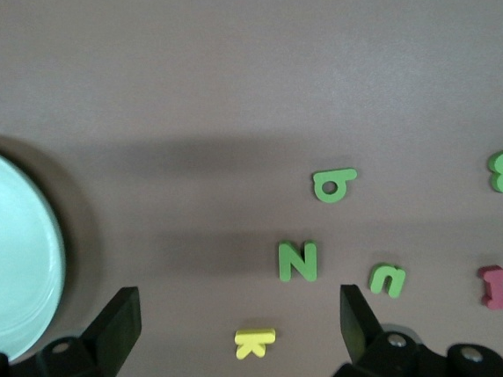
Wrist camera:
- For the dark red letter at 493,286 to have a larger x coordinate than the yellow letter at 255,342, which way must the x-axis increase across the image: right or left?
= right
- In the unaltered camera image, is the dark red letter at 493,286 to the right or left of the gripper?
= right
